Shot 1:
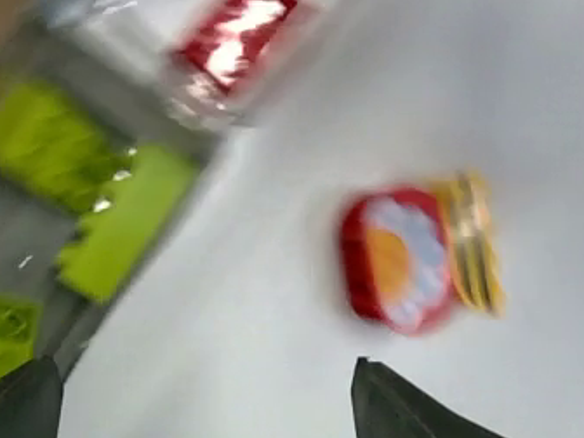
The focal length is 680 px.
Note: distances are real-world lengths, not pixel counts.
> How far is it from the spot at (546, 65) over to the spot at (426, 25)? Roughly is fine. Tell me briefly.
approx 7 cm
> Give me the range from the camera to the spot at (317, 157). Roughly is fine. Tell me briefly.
32 cm from the camera.
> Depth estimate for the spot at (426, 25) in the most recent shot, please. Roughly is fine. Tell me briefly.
33 cm from the camera.
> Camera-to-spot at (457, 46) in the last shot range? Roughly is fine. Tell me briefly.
34 cm.
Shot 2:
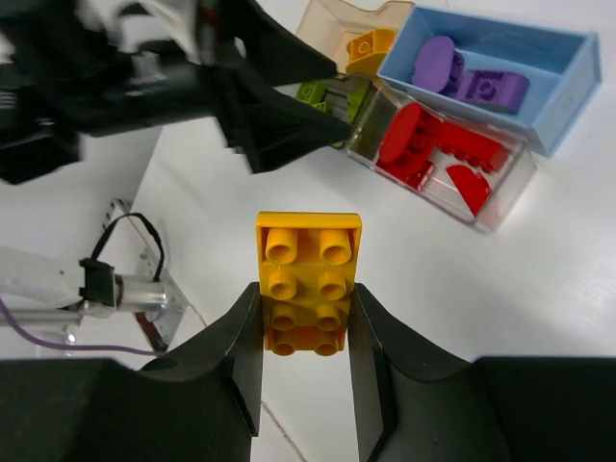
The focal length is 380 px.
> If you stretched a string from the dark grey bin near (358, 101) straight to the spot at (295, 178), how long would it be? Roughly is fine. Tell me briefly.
Somewhere around 15 cm.
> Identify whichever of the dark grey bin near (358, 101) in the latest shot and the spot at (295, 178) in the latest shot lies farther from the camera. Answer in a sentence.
That would be the spot at (295, 178) in the latest shot.
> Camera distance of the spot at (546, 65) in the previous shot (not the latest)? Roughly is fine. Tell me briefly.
Close to 35 cm.
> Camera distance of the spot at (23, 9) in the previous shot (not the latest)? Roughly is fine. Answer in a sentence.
It's roughly 23 cm from the lens.
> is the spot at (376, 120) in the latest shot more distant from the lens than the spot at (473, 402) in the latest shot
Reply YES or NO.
YES
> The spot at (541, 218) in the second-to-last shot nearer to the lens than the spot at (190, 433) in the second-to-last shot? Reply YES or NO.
NO
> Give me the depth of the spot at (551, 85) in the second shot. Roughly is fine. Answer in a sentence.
Its depth is about 34 cm.
